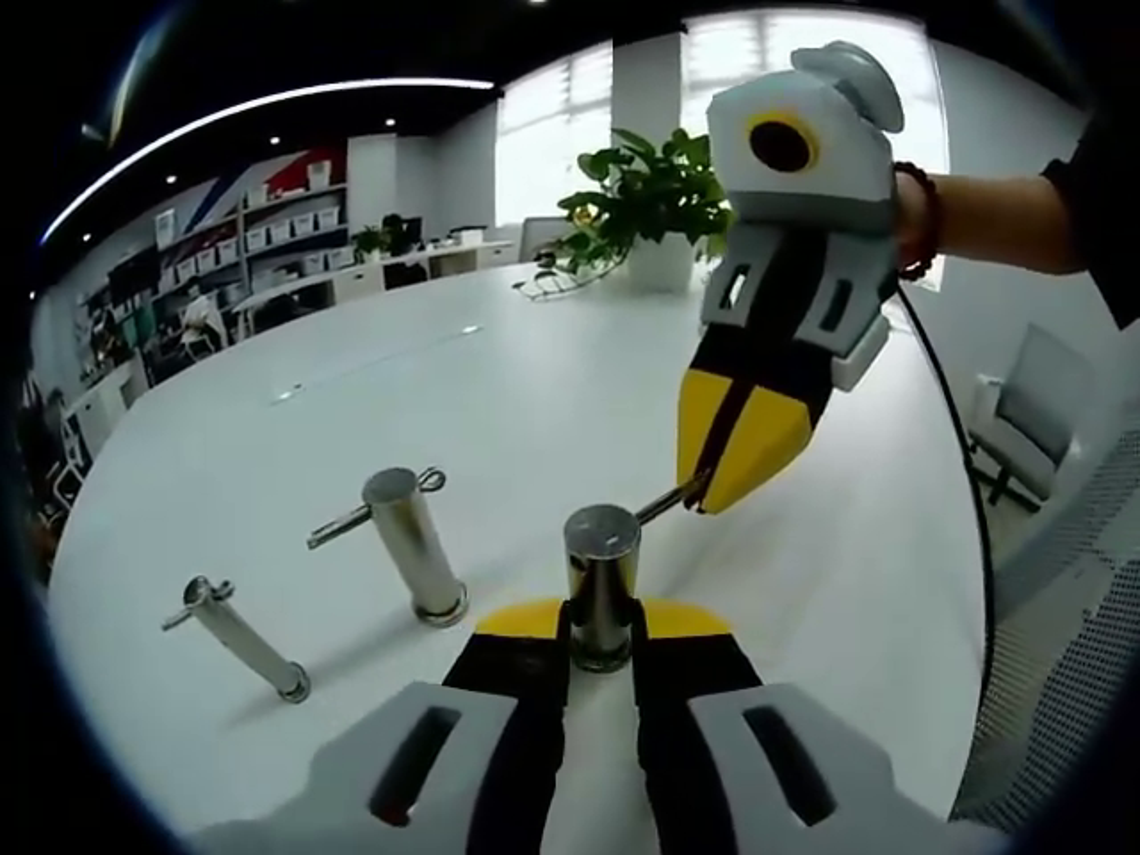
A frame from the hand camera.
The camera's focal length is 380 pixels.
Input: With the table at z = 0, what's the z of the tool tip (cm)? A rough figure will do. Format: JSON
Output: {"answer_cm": 2}
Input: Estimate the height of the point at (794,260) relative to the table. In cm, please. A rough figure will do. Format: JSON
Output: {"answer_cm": 13}
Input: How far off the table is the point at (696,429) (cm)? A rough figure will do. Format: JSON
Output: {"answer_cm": 7}
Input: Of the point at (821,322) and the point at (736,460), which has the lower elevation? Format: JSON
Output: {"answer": "point at (736,460)"}
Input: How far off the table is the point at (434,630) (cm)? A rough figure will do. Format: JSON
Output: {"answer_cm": 0}
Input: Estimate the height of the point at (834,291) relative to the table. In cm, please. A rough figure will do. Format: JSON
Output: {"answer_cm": 12}
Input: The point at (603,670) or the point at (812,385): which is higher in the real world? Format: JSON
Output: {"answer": "point at (812,385)"}
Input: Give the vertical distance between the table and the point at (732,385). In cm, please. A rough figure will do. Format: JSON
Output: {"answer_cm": 8}
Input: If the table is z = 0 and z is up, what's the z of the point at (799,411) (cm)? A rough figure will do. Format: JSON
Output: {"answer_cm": 8}
